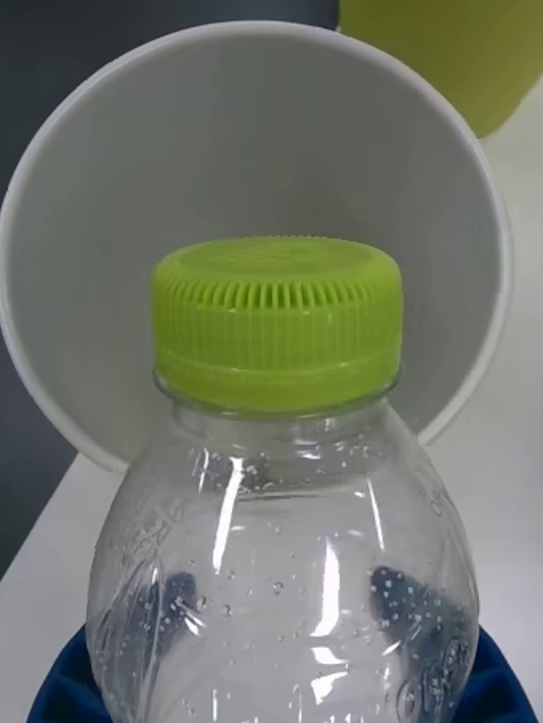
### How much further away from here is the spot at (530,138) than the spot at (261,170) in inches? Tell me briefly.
Depth difference is 6 inches.

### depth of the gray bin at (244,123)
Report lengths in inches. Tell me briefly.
13 inches, roughly.

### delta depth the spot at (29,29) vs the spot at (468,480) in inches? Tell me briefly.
That's about 5 inches.

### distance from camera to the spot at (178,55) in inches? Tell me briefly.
The camera is 11 inches from the spot at (178,55).

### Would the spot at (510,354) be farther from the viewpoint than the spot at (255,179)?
yes

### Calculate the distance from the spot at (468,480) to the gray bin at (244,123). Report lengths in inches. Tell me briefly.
I'd say 11 inches.

